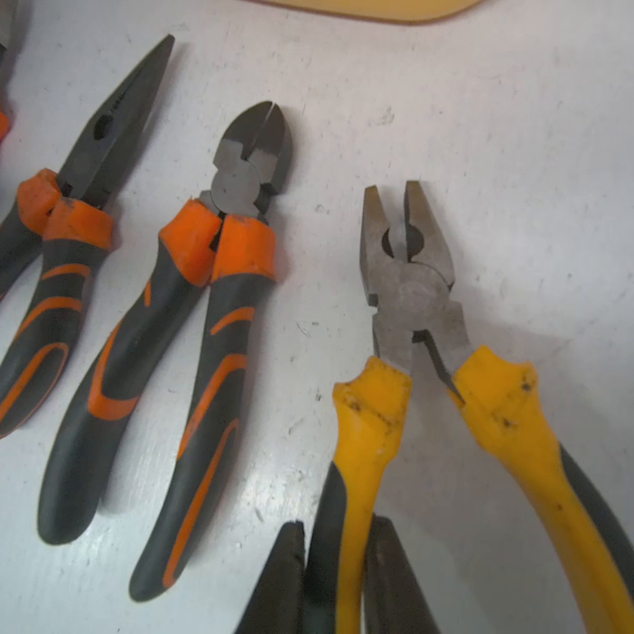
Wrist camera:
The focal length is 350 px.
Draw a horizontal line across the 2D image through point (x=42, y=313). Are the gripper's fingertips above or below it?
The gripper's fingertips appear below point (x=42, y=313) in the 2D image.
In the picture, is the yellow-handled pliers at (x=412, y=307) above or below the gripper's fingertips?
In the picture, the yellow-handled pliers at (x=412, y=307) is above the gripper's fingertips.
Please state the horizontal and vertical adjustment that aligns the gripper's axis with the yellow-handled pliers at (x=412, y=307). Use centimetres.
Just 2.6 centimeters right and 4.7 centimeters up.
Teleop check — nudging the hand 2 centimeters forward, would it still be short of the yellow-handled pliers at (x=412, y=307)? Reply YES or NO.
YES
